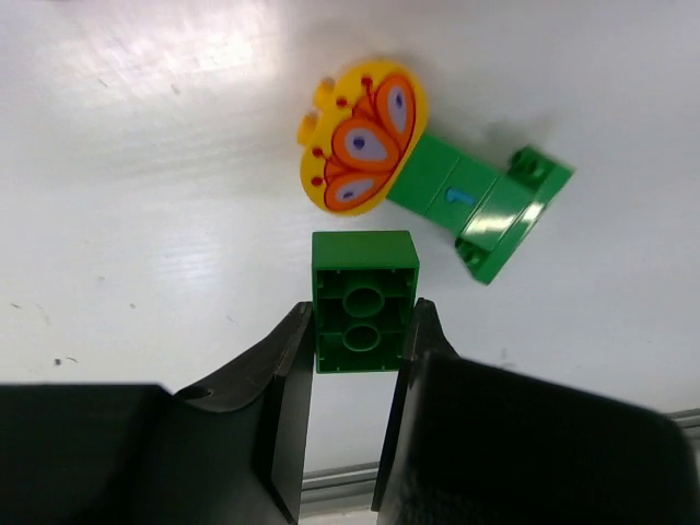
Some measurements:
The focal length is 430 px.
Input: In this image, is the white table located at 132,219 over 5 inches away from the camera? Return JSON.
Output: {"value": true}
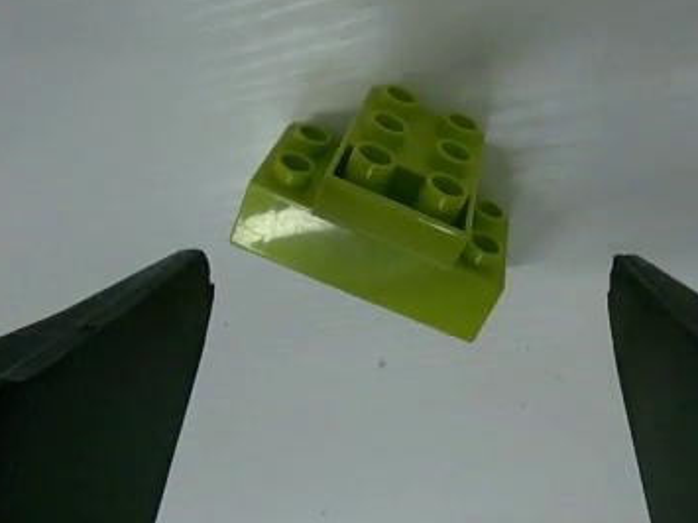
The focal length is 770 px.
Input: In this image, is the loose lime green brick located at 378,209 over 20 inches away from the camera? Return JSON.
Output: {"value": false}
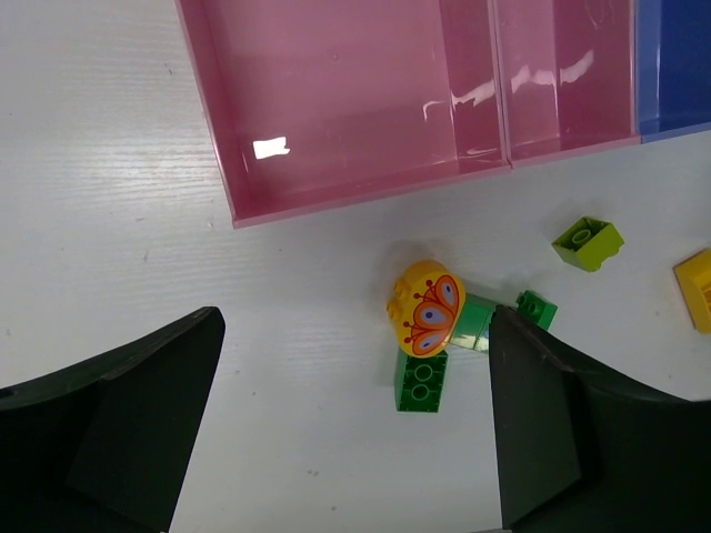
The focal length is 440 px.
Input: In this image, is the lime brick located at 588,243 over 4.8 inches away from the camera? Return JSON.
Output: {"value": true}
